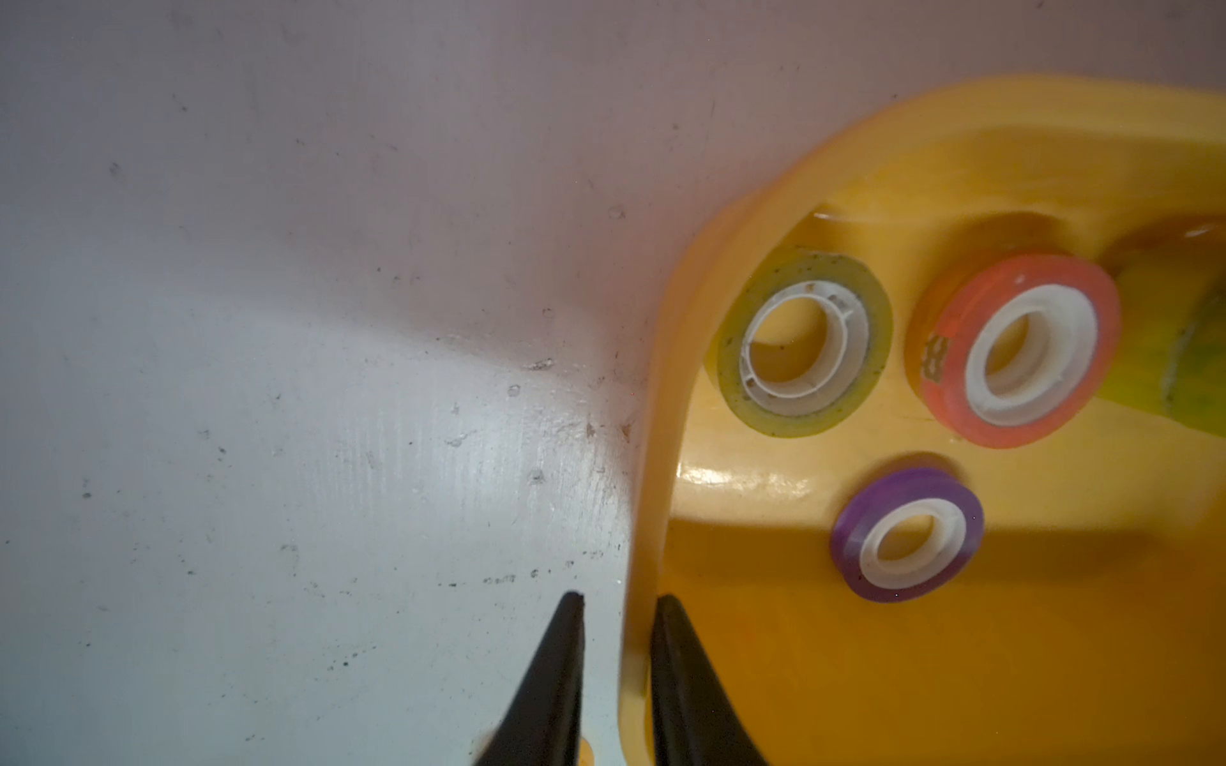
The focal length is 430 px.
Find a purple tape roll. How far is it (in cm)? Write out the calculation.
Pixel: (847, 537)
Edges: (843, 576), (970, 491)
Size in pixels = √((970 − 843)² + (576 − 491)²) = 153 px
Actual size ≈ 5.3 cm
Depth = focal length × actual size ÷ size in pixels = 430 × 5.3 ÷ 153 = 14.9 cm
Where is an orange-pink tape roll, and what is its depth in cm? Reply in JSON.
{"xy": [936, 382], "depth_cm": 12.8}
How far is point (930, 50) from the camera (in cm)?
11.0
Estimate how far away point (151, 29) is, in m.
0.098
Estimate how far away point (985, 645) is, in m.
0.159
